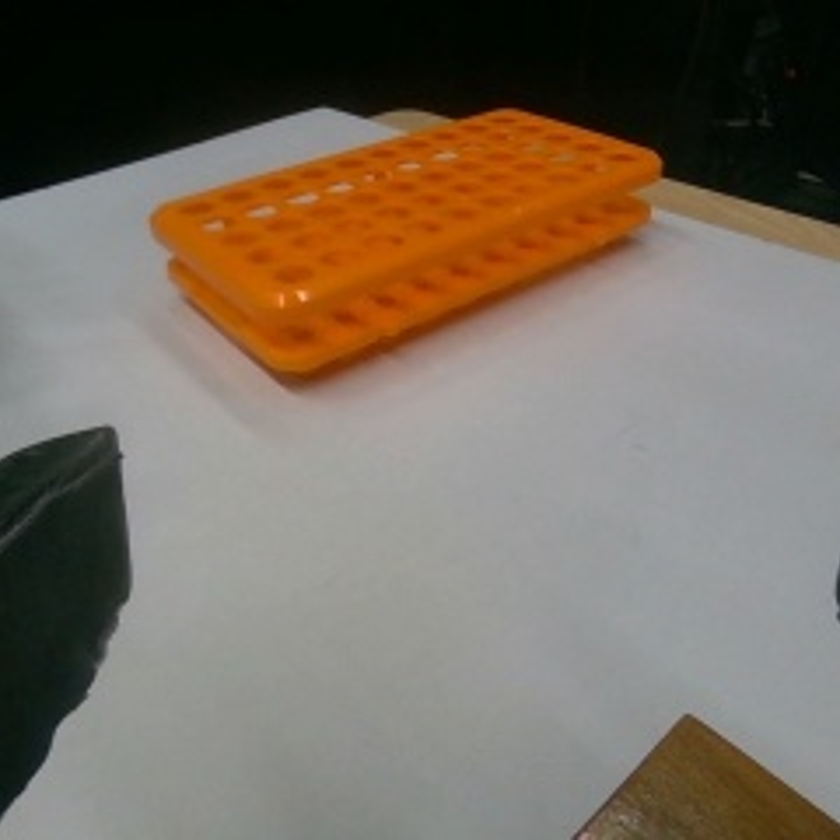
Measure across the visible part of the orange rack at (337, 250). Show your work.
Physical span: about 24.5 cm
Edges: (195, 300), (658, 164)
Span in the image = sqrt((658 - 195)^2 + (300 - 164)^2) = 483 px
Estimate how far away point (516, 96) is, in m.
1.591
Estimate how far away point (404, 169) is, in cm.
39.6
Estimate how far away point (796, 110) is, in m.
1.796
